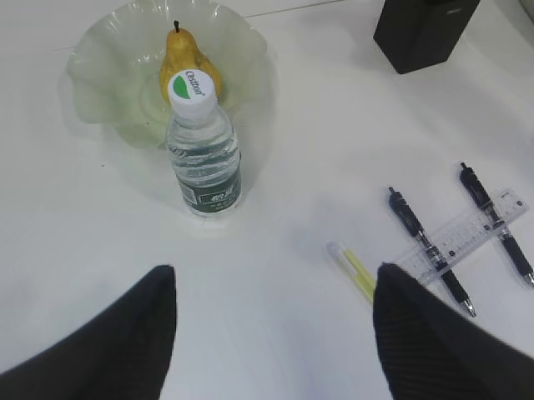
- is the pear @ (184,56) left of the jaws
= yes
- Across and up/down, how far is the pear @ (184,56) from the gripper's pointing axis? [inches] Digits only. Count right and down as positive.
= (-3.6, -1.8)
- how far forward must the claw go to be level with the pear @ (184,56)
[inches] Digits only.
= 13.7
